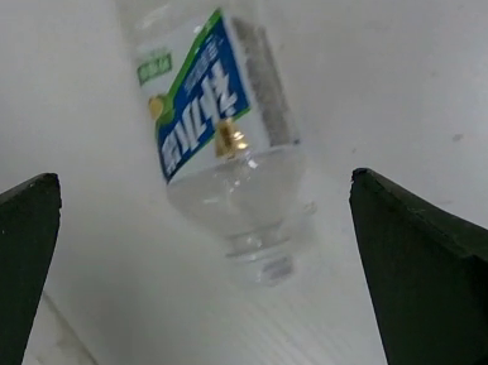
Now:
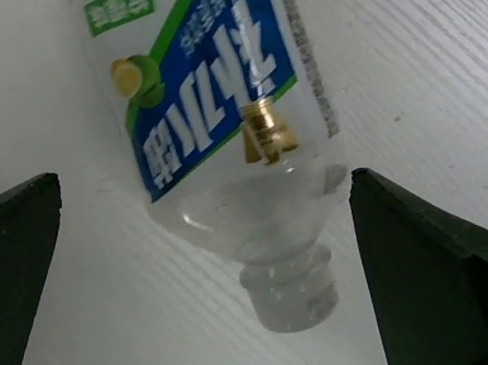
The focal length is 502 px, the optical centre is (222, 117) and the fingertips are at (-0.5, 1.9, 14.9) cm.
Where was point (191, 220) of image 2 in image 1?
[188, 198]
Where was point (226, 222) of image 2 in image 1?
[209, 200]
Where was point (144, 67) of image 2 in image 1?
[165, 101]
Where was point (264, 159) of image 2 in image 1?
[227, 154]
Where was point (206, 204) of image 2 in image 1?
[195, 185]
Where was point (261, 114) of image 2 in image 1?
[226, 127]
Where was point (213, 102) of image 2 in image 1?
[200, 120]
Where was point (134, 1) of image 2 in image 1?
[161, 64]
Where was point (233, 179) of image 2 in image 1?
[208, 167]
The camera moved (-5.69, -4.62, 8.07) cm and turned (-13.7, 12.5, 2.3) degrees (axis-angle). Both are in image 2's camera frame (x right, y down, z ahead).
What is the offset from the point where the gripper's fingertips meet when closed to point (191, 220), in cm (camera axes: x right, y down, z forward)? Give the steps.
In image 1: (188, 198)
Lens distortion: small
Without the rotation = (188, 198) rotated by (13.7, -12.5, -2.3) degrees = (76, 81)
Disparity in y = 81 - 220 = -139 px
Pixels from centre = 81 - 117 = -36 px
Depth = (focal length * move down - pixels from centre * move ahead) / disparity = (502 * (-4.62) - (-36) * 8.07) / (-139) = (-2319.24 - (-290.52)) / (-139) = -2028.72 / (-139) = 14.6 cm
Right of the camera = (x - centre x) * depth / focal length = (191 - 222) * 14.6 / 502 = -0.9 cm
Down from the camera = (y - centre y) * depth / focal length = (220 - 117) * 14.6 / 502 = 3.0 cm
From the fingertips = (right, down, depth) - fingertips = (-0.9, 3.0, 14.6) - (-0.5, 1.9, 14.9) = (-0.4, 1.1, -0.3) cm
Is that point where the fingertips would close? yes
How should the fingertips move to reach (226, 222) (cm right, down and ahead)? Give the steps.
In image 1: (209, 200)
Lens distortion: small
Without the rotation = (209, 200) rotated by (13.7, -12.5, -2.3) degrees = (98, 82)
Disparity in y = 82 - 222 = -140 px
Pixels from centre = 82 - 117 = -35 px
Depth = (focal length * move down - pixels from centre * move ahead) / disparity = (502 * (-4.62) - (-35) * 8.07) / (-140) = (-2319.24 - (-282.45)) / (-140) = -2036.79 / (-140) = 14.5 cm
Right of the camera = (x - centre x) * depth / focal length = (226 - 222) * 14.5 / 502 = 0.1 cm
Down from the camera = (y - centre y) * depth / focal length = (222 - 117) * 14.5 / 502 = 3.0 cm
From the fingertips = (right, down, depth) - fingertips = (0.1, 3.0, 14.5) - (-0.5, 1.9, 14.9) = (0.6, 1.1, -0.4) cm
Is that point where the fingertips would close? yes
